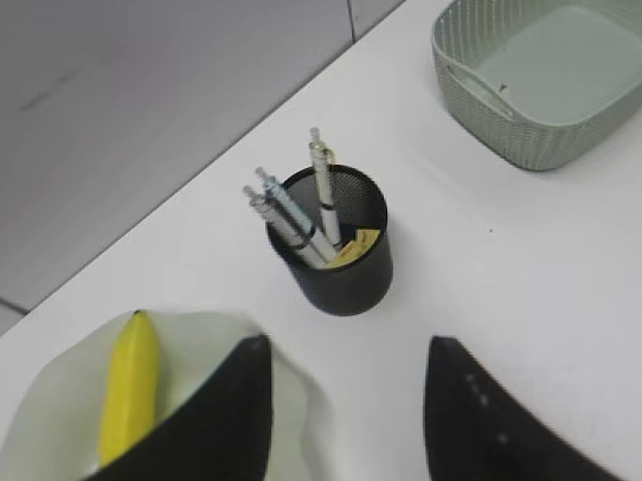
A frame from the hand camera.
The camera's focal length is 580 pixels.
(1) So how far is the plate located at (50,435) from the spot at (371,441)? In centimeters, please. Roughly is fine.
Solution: 23cm.
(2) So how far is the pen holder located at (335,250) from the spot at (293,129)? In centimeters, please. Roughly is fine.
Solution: 17cm.
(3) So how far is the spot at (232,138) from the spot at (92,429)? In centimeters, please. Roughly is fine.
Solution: 27cm.
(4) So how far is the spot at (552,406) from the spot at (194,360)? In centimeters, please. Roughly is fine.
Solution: 26cm.
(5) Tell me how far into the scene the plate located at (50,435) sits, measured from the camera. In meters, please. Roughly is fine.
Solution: 0.43m.
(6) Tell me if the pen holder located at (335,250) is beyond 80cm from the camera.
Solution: Nope.
